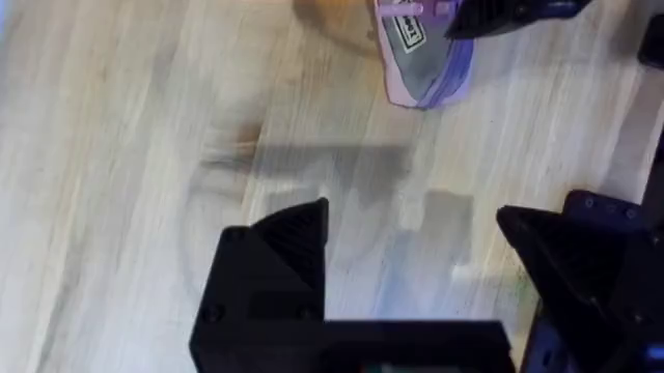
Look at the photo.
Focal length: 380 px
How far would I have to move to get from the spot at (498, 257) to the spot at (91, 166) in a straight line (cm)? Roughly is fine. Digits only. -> 38
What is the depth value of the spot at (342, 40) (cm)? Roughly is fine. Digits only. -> 34
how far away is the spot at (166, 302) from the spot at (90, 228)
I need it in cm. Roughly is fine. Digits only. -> 9
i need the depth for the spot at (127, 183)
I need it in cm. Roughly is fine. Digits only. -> 34
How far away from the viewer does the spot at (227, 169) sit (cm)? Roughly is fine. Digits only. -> 34
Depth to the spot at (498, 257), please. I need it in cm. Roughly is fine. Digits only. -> 35
